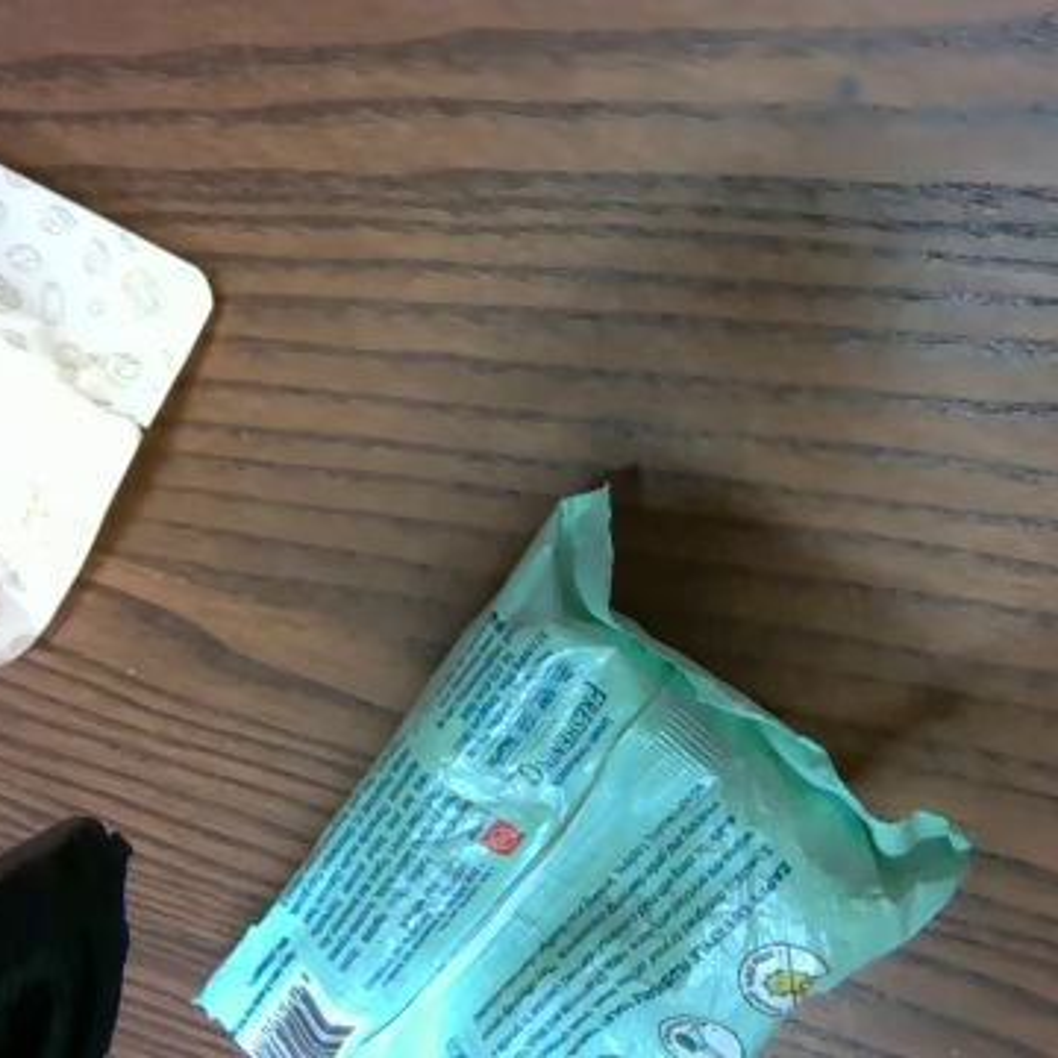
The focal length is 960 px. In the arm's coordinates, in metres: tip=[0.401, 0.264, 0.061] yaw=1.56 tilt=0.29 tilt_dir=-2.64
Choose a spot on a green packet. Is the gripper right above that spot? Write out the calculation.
Green packet: at (601, 871)
Going straight down, the gripper lands at: (667, 737)
Error right in the image ≈ -0.009 m
Error up in the image ≈ -0.020 m
Image right, in the arm's axes = (cos(yaw), sin(yaw)) = (cos(1.56), sin(1.56)) = (0.011, 1.000)
Image up, in the arm's axes = (-sin(yaw), cos(yaw)) = (-1.000, 0.011)
Move = error right × image right + error up × image up = -0.009 × (0.011, 1.000) + (-0.020) × (-1.000, 0.011) = (0.020, -0.009) m
Target = tip + move = (0.401, 0.264) + (0.020, -0.009) = (0.421, 0.255) m
Length of the move = √(0.020² + (-0.009)²) = 0.022 m
Lined up (within 0.02 m)? 0.022 ≥ 0.02, so no
